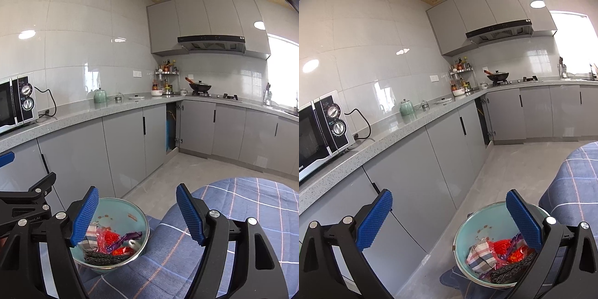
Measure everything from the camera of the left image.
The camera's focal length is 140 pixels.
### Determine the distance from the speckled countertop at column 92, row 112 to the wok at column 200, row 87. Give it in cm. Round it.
152 cm

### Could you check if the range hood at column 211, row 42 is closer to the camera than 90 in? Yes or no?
Yes

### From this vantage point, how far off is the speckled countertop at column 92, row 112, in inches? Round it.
27 in

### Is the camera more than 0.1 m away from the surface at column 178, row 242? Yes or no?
Yes

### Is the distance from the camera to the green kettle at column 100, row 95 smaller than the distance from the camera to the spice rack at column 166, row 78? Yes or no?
Yes

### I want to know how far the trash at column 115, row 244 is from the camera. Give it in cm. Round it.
34 cm

